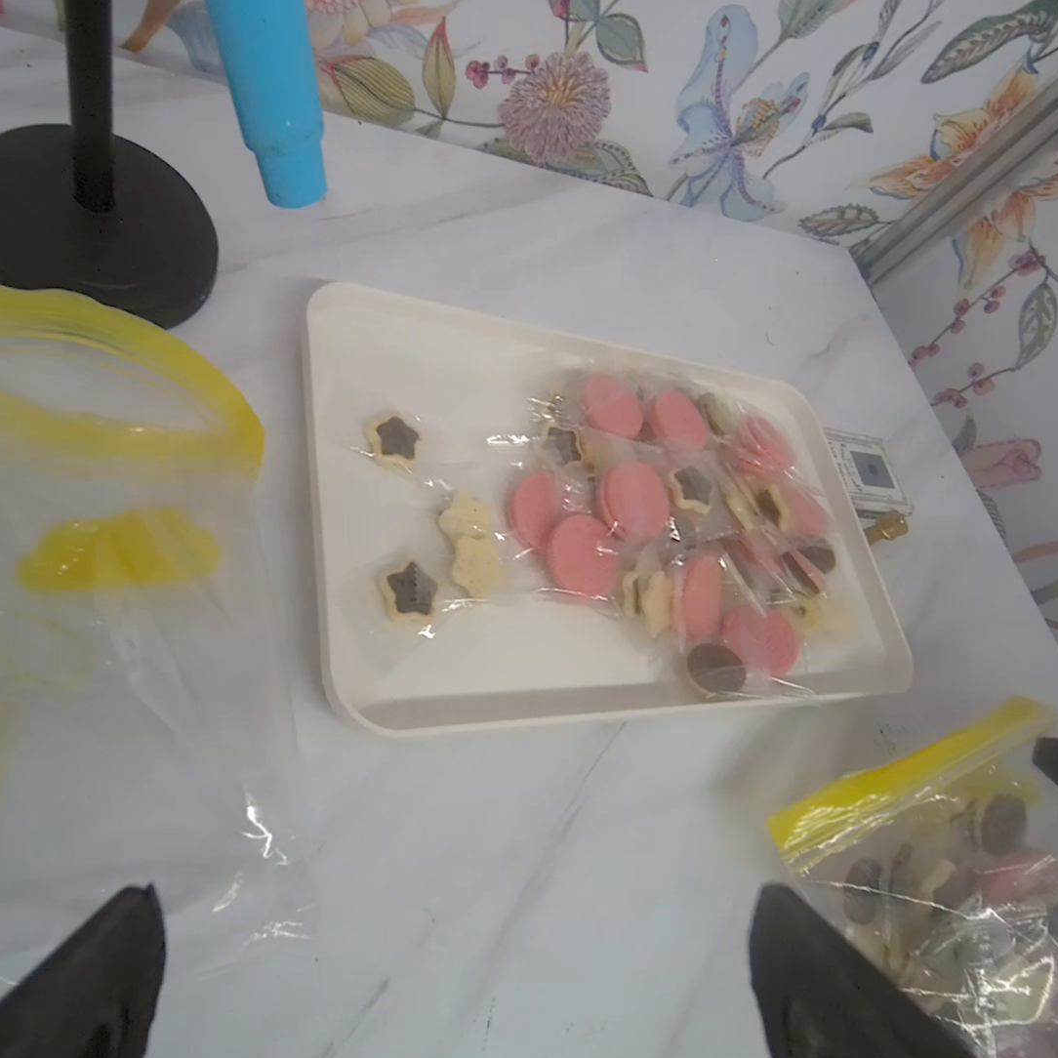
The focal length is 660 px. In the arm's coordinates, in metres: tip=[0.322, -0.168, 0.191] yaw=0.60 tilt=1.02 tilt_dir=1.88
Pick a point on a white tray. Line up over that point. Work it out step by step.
White tray: pixel (343, 409)
Where the gripper would land: (252, 928)
Offset right in the image ≈ 0.013 m
Offset up in the image ≈ 0.218 m
Image right, in the arm's axes = (cos(yaw), sin(yaw)) = (cos(0.60), sin(0.60)) = (0.825, 0.565)
Image up, in the arm's axes = (-sin(yaw), cos(yaw)) = (-0.565, 0.825)
Move = offset right * image right + offset up * image up = 0.013 * (0.825, 0.565) + 0.218 * (-0.565, 0.825) = (-0.112, 0.187) m
New position = tip + move = (0.322, -0.168) + (-0.112, 0.187) = (0.210, 0.019) m
Length of the move = sqrt((-0.112)^2 + 0.187^2) = 0.218 m
Lined up before the move (within 0.02 m)? 0.218 >= 0.02, so no
